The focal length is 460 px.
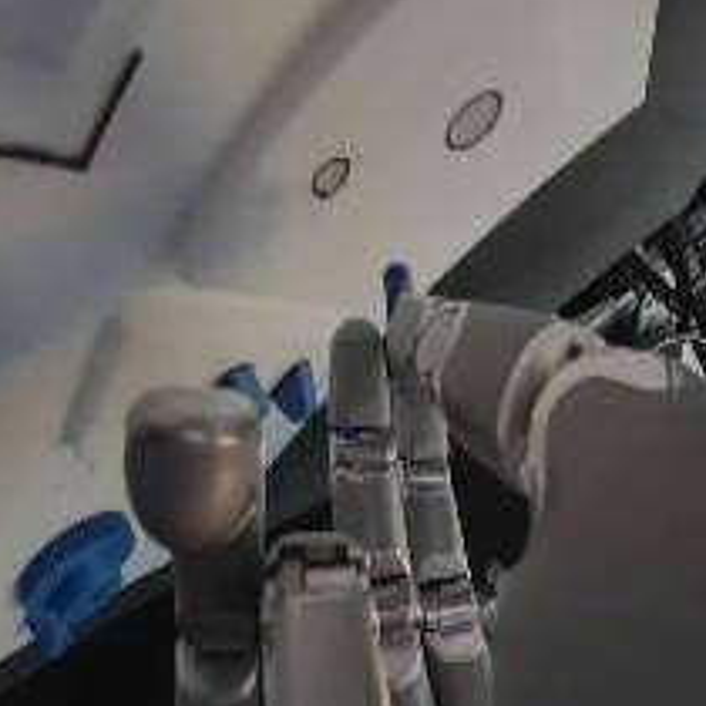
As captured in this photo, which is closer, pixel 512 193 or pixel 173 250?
pixel 173 250

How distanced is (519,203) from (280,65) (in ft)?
0.556

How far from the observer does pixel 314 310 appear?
7.52 inches

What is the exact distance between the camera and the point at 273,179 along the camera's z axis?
0.118 m

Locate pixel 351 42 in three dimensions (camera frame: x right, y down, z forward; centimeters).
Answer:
(-0.4, -5.5, 9.8)

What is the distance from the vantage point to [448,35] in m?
0.109

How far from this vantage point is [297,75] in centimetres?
10.0

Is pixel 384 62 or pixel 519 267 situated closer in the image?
pixel 384 62

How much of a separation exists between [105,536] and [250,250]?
0.128 m

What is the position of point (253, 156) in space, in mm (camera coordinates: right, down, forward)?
(-25, -37, 110)

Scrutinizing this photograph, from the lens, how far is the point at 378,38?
0.100m

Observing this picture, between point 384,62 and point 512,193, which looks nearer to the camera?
point 384,62

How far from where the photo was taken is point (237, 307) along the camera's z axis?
0.156m

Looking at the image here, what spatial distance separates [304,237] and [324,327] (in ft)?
0.218

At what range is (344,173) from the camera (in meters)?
0.132

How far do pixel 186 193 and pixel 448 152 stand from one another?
85 millimetres

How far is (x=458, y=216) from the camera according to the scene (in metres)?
0.202
